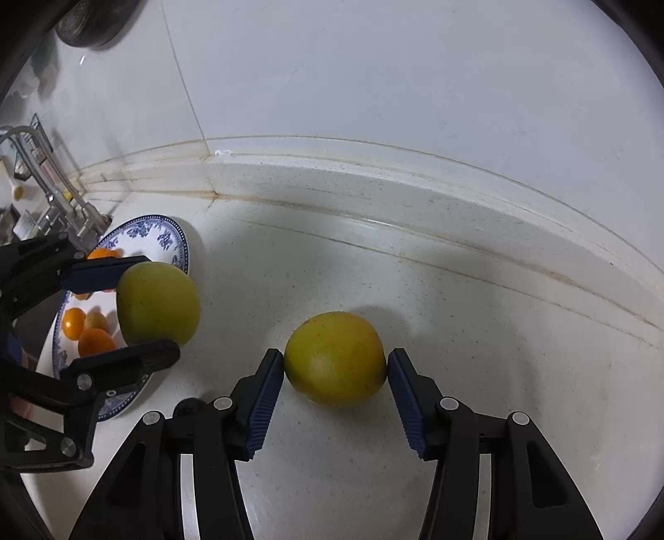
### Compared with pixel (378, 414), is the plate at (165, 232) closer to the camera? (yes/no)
no

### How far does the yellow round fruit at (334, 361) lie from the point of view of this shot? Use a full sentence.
The depth of the yellow round fruit at (334, 361) is 10.2 cm.

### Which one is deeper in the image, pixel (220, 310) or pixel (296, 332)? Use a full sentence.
From the camera's viewpoint, the farther of pixel (296, 332) and pixel (220, 310) is pixel (220, 310).

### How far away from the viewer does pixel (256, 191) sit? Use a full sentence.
The camera's distance to pixel (256, 191) comes out to 21.8 cm.

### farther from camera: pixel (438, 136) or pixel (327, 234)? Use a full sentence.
Of the two, pixel (438, 136) and pixel (327, 234), the farther is pixel (327, 234).

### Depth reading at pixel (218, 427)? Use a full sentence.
The distance from the camera to pixel (218, 427) is 6.3 cm.

